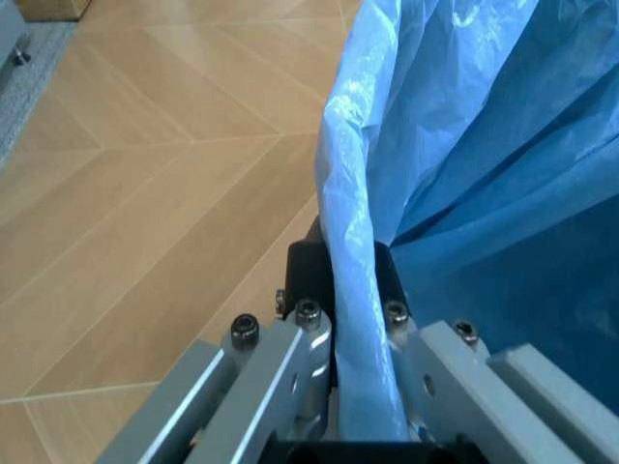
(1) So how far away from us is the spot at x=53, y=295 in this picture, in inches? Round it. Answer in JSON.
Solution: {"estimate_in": 20}
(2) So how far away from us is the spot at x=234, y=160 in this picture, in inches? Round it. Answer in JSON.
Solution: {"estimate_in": 26}
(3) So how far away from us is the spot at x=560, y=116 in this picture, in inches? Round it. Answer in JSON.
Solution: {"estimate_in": 6}
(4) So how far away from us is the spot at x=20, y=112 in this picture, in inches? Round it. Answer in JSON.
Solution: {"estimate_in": 29}
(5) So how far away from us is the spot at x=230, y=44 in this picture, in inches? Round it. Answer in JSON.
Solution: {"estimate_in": 34}
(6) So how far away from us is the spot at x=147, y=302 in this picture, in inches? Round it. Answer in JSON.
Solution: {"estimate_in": 20}
